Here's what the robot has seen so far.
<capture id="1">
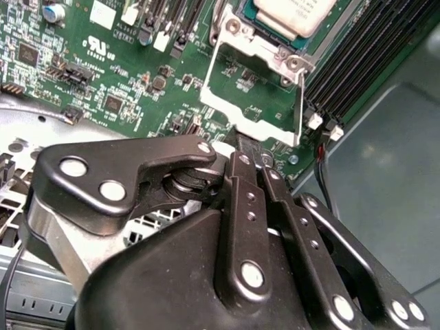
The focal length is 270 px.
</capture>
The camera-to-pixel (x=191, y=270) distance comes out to 63 mm.
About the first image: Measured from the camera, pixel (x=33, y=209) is 71 mm away.
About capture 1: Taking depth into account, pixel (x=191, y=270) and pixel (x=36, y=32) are 181 mm apart.
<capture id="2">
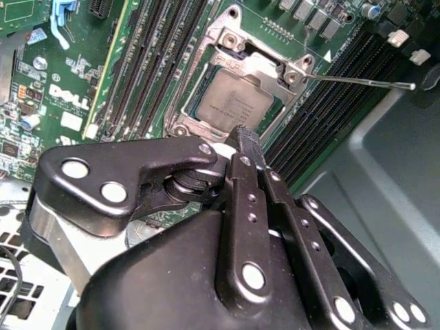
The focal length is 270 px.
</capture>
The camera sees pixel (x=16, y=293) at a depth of 214 mm.
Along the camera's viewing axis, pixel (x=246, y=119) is 187 mm out.
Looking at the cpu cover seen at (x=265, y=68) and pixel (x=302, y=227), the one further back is the cpu cover seen at (x=265, y=68).
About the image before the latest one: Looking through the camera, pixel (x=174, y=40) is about 163 mm away.
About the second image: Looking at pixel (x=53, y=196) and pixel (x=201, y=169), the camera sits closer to pixel (x=53, y=196).
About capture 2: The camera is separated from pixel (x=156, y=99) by 183 mm.
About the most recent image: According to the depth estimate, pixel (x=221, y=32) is 160 mm from the camera.
